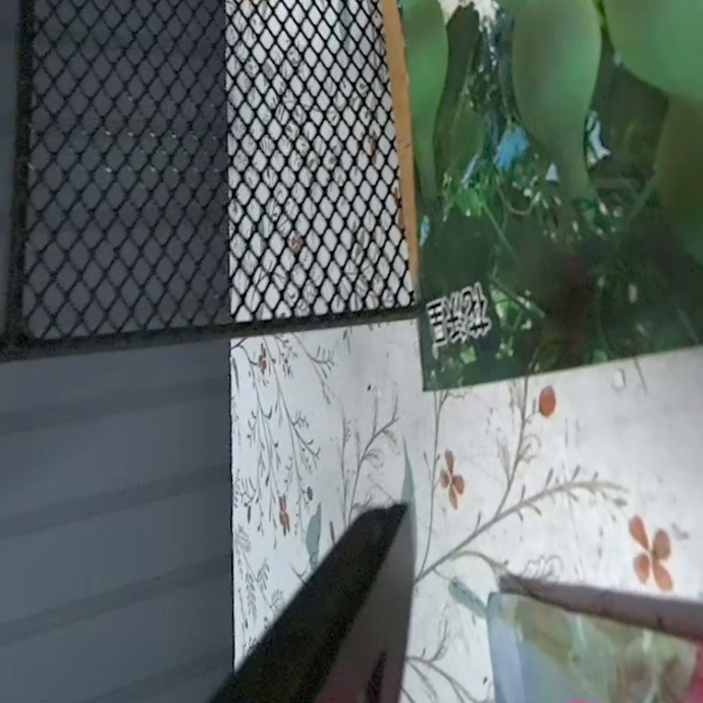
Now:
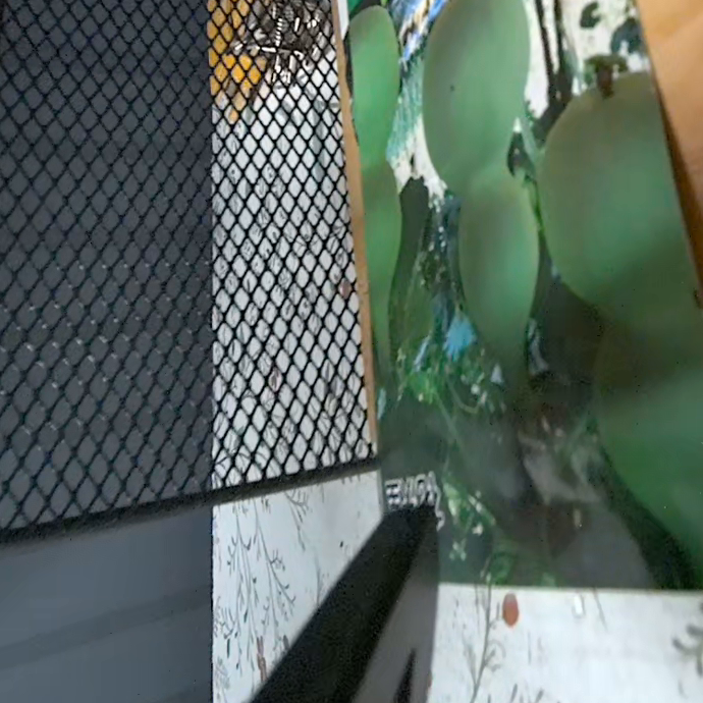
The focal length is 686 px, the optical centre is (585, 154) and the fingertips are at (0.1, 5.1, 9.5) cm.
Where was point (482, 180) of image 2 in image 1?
out of view
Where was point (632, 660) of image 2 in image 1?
[672, 414]
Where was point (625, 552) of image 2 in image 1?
[679, 313]
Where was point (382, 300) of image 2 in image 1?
[426, 130]
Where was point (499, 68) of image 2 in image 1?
out of view
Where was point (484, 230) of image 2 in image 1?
[541, 37]
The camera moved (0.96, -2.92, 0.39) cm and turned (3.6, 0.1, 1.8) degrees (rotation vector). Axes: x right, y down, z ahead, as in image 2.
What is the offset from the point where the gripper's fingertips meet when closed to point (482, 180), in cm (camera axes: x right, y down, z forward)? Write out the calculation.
Same point in image 1: out of view, so can't triangulate
Estimated depth: about 13.0 cm
Right of the camera = (x - centre x) * depth / focal length = (482 - 585) * 13.0 / 686 = -2.0 cm
Down from the camera = (y - centre y) * depth / focal length = (180 - 154) * 13.0 / 686 = 0.5 cm
Offset = (right, down, depth) - fingertips = (-2.0, 0.5, 13.0) - (0.1, 5.1, 9.5) = (-2.1, -4.6, 3.5) cm
Would closing now pinch that exact spot? no
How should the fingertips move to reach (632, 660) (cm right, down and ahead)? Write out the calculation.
Same point in image 1: (672, 414)
Lens distortion: small
Without the rotation = (672, 414) rotated by (-3.6, -0.1, -1.8) degrees = (682, 462)
Parallax in y = 462 - 660 = -198 px
Pixels from centre = 462 - 154 = 308 px
Depth = (focal length * move down - pixels from centre * move ahead) / parallax = (686 * (-2.92) - 308 * 0.39) / (-198) = (-2003.12 - 120.12) / (-198) = -2123.24 / (-198) = 10.7 cm
Right of the camera: about 0.7 cm
Down from the camera: about 7.4 cm
Offset = (right, down, depth) - fingertips = (0.7, 7.4, 10.7) - (0.1, 5.1, 9.5) = (0.6, 2.3, 1.2) cm
Would closing now pinch that exact spot? no
